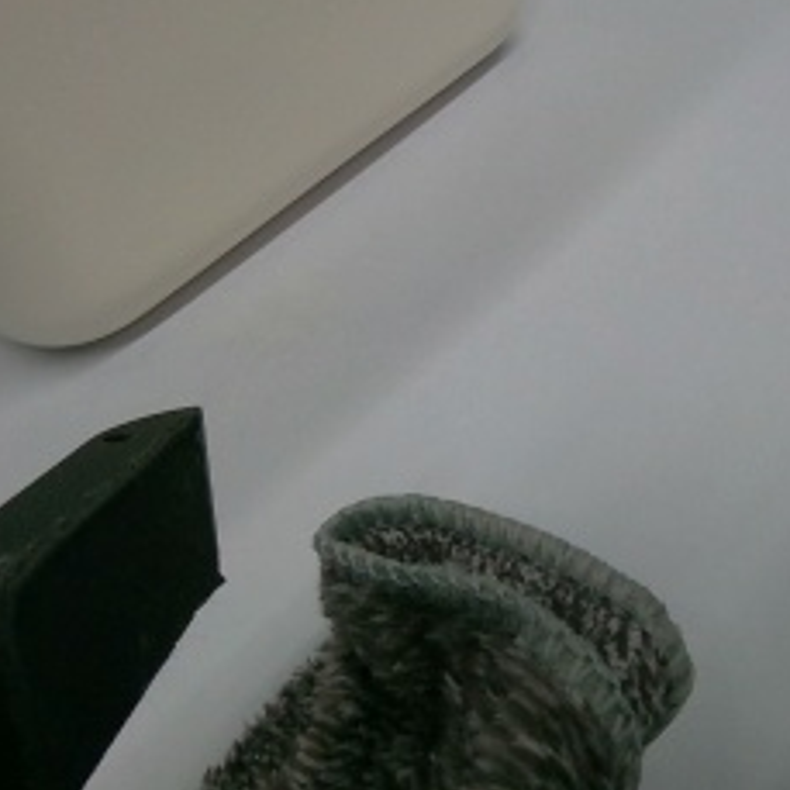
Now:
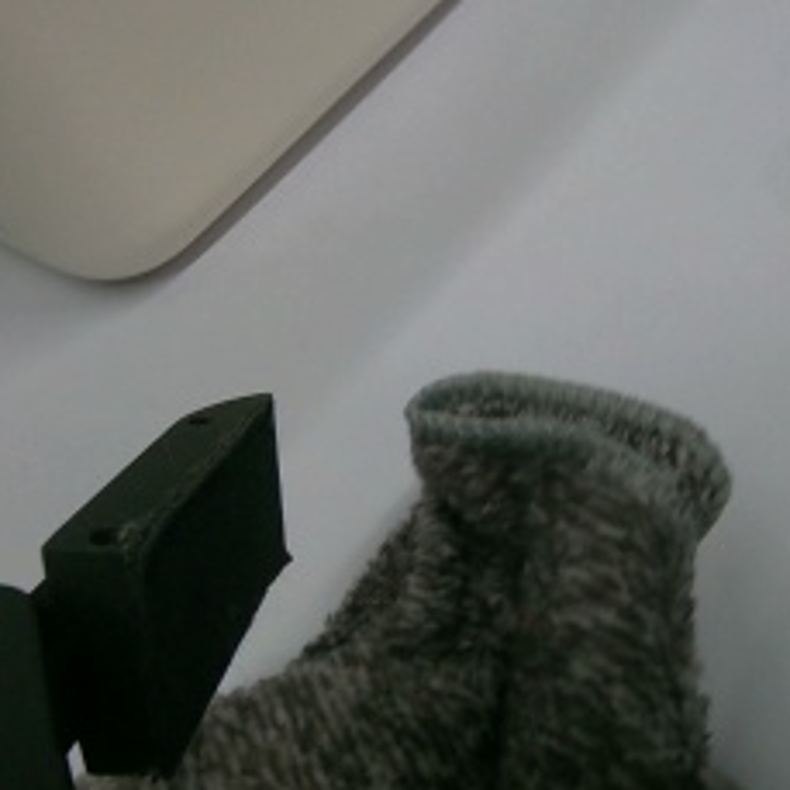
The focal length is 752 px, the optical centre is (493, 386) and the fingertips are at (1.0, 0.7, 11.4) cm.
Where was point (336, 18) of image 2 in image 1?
[328, 97]
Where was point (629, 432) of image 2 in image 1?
[575, 594]
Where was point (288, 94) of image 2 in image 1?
[266, 170]
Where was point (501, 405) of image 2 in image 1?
[433, 536]
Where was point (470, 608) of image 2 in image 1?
[372, 784]
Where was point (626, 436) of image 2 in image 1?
[570, 598]
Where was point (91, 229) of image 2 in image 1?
[28, 295]
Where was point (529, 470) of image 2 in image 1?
[448, 631]
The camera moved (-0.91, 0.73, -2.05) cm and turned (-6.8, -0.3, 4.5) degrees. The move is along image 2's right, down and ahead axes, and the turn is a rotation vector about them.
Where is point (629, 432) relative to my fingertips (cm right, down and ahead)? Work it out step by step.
Same point in image 1: (575, 594)
Lens distortion: small
Without the rotation = (575, 594) rotated by (6.8, 0.3, -4.5) degrees = (589, 494)
Disparity in y = 494 - 432 = 62 px
Pixels from centre = 494 - 386 = 108 px
Depth = (focal length × move down - pixels from centre × move ahead) / disparity = (752 × 0.73 - 108 × (-2.05)) / 62 = (548.96 - (-221.4)) / 62 = 770.36 / 62 = 12.4 cm
Right of the camera = (x - centre x) × depth / focal length = (629 - 493) × 12.4 / 752 = 2.2 cm
Down from the camera = (y - centre y) × depth / focal length = (432 - 386) × 12.4 / 752 = 0.8 cm
From the fingertips = (right, down, depth) - fingertips = (2.2, 0.8, 12.4) - (1.0, 0.7, 11.4) = (1.2, 0.1, 1.0) cm
Between the fingers? maybe
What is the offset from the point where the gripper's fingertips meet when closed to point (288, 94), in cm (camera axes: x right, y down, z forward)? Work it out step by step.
Same point in image 1: (266, 170)
Lens distortion: small
Without the rotation = (266, 170) rotated by (6.8, 0.3, -4.5) degrees = (241, 90)
Disparity in x = 241 - 288 = -47 px
Pixels from centre = 241 - 493 = -252 px
Depth = (focal length × move right - pixels from centre × move ahead) / disparity = (752 × (-0.91) - (-252) × (-2.05)) / (-47) = (-684.32 - 516.6) / (-47) = -1200.92 / (-47) = 25.6 cm
Right of the camera = (x - centre x) × depth / focal length = (288 - 493) × 25.6 / 752 = -7.0 cm
Down from the camera = (y - centre y) × depth / focal length = (94 - 386) × 25.6 / 752 = -9.9 cm
From the fingertips = (right, down, depth) - fingertips = (-7.0, -9.9, 25.6) - (1.0, 0.7, 11.4) = (-8.0, -10.6, 14.2) cm
Between the fingers? no
